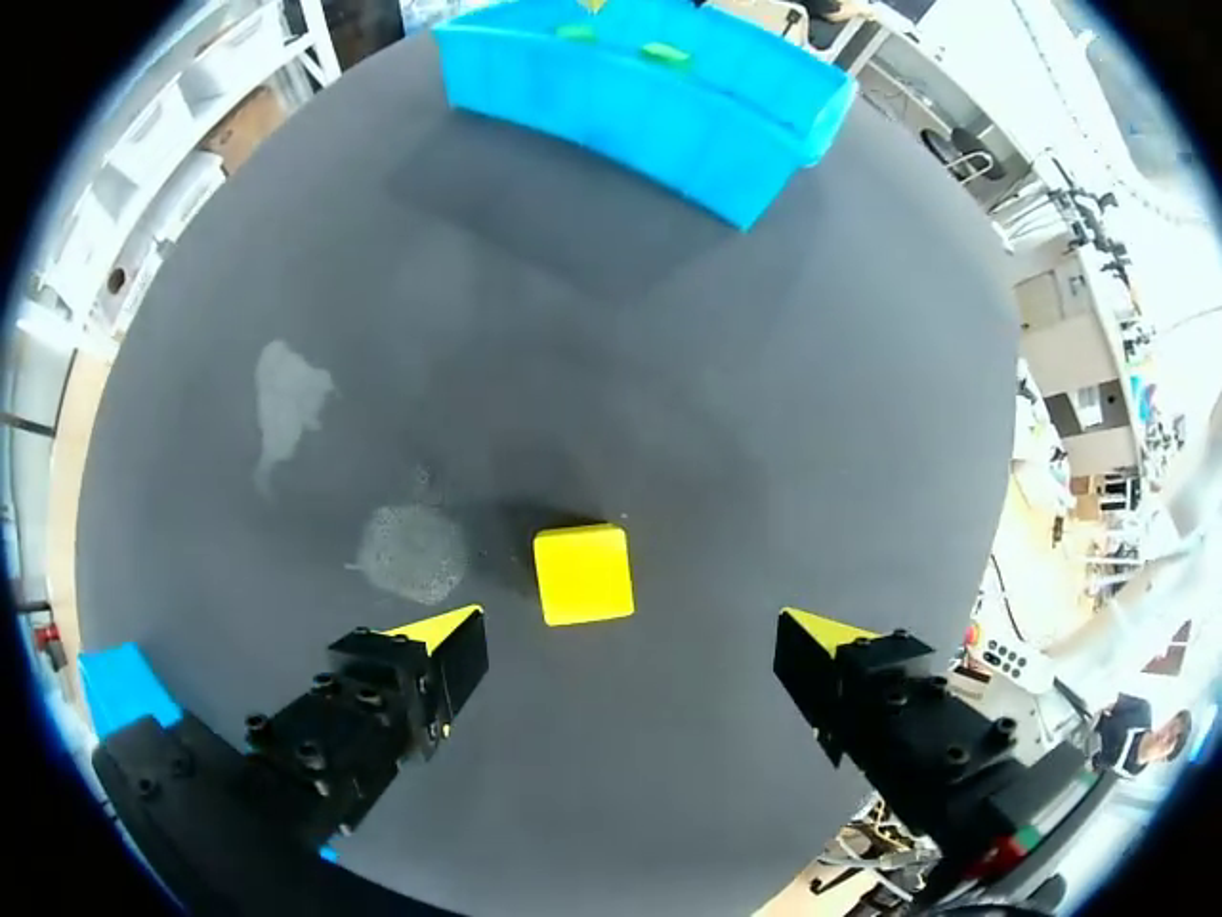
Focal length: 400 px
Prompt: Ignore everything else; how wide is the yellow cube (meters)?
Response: Roughly 0.029m.

